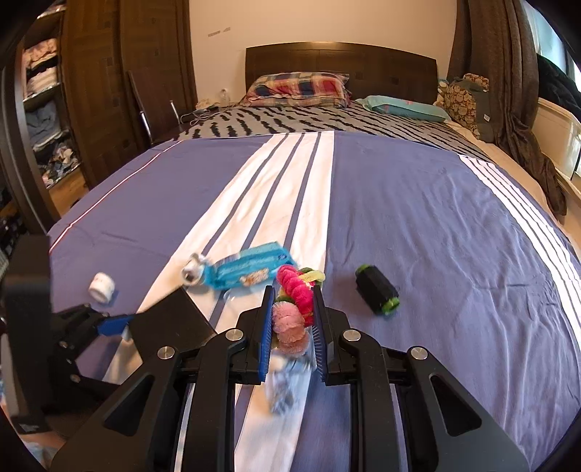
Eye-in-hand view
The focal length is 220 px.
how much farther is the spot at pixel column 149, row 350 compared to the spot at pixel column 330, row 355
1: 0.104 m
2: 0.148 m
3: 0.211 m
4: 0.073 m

4: 0.073 m

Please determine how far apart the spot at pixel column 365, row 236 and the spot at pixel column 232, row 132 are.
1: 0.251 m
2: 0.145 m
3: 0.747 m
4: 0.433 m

3: 0.747 m

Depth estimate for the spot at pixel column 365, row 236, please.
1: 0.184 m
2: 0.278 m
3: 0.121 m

2: 0.278 m

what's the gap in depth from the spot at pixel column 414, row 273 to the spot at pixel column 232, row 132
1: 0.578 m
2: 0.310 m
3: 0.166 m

1: 0.578 m

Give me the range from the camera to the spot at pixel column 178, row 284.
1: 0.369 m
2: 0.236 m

2: 0.236 m

